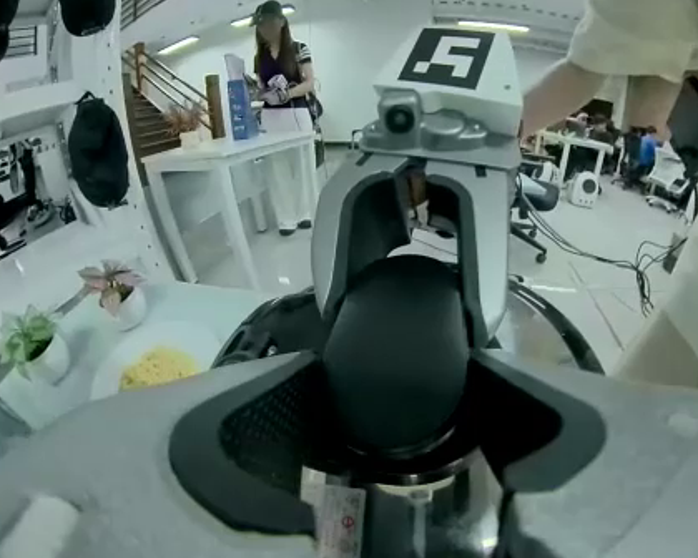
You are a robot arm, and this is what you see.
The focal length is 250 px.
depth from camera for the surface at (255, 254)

Approximately 173.6 centimeters

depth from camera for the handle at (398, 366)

Approximately 7.3 centimeters

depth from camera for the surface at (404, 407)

Approximately 6.8 centimeters

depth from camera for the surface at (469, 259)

Approximately 10.5 centimeters

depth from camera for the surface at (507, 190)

Approximately 10.9 centimeters

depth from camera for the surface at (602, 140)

Approximately 204.9 centimeters

